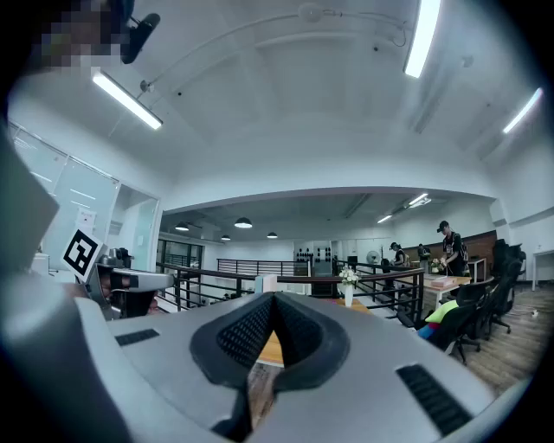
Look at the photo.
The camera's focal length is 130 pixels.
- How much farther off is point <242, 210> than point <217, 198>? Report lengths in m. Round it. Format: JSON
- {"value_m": 3.7}
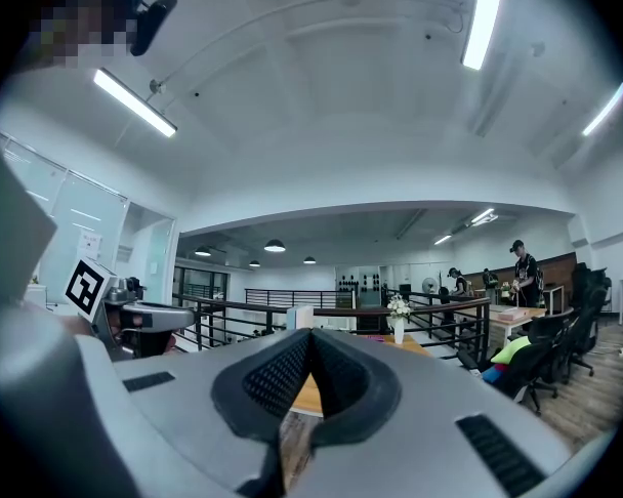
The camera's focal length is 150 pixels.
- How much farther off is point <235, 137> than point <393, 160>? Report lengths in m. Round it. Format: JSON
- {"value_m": 0.5}
